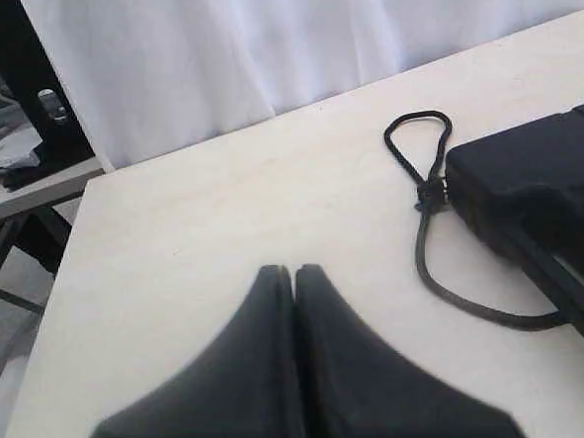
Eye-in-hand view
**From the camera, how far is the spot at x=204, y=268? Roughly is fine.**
Close to 45 centimeters.

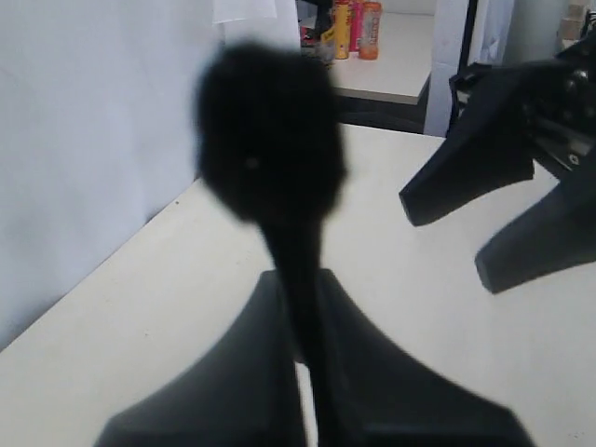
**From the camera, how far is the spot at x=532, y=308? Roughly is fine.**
Close to 53 centimeters.

